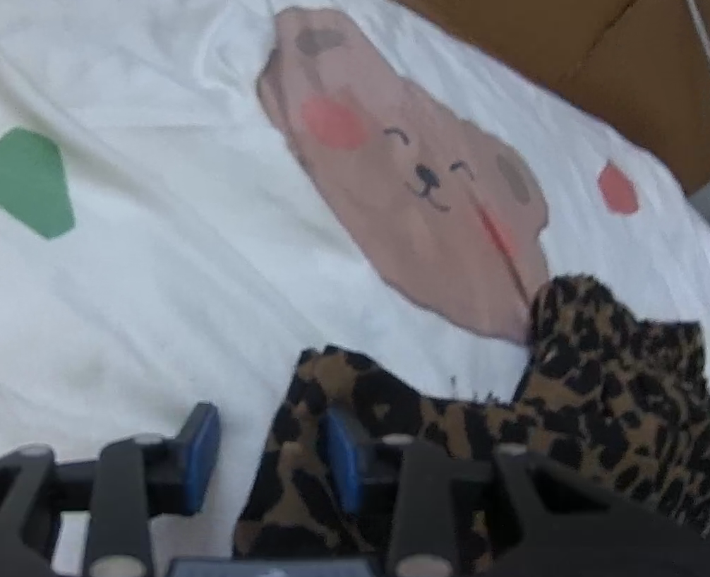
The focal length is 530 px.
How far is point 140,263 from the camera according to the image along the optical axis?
0.165 m

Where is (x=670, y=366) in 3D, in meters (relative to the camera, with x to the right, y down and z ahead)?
(0.176, 0.041, 0.252)

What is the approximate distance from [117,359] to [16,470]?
0.072 m

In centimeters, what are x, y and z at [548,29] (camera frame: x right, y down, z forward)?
(21.3, -26.9, 48.4)

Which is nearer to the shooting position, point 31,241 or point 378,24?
point 31,241

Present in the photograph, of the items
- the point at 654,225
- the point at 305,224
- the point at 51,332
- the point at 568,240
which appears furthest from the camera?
the point at 654,225

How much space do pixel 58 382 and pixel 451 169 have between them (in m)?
0.218

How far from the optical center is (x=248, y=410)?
16.1 centimetres

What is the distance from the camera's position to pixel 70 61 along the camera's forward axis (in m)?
0.189

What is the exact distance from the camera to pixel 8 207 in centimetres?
14.9

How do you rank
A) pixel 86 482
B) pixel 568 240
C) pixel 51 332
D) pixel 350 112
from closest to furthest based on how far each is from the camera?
1. pixel 86 482
2. pixel 51 332
3. pixel 350 112
4. pixel 568 240

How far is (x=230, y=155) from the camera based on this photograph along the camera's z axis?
0.202m

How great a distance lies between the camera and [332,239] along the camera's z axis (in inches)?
8.23

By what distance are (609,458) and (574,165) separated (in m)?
0.251

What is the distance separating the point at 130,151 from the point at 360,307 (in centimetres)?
10.6

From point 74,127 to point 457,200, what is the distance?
184 mm

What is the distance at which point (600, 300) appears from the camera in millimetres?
244

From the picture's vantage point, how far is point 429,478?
8.8 centimetres

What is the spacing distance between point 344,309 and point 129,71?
5.44 inches

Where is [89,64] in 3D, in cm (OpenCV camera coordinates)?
(-11.2, -9.9, 19.4)

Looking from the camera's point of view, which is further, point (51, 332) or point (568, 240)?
point (568, 240)

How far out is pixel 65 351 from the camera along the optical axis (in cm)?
14.0

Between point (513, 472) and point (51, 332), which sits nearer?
point (513, 472)
